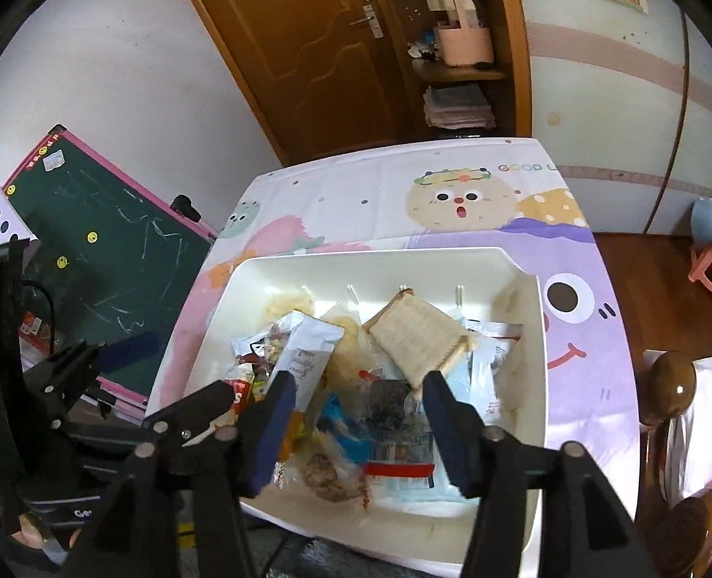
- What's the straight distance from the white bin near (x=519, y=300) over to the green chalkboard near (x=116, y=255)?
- 80.1 centimeters
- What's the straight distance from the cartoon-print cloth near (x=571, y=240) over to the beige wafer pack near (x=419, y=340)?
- 26.6 centimeters
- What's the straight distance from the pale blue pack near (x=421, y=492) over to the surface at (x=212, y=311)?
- 39.8 centimeters
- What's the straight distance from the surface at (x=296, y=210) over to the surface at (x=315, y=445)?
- 40.6 centimeters
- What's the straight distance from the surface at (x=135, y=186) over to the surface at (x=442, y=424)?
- 87.6 centimeters
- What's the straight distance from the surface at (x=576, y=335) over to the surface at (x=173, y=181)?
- 128.1 centimeters
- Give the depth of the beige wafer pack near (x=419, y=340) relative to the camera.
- 21.8 centimeters
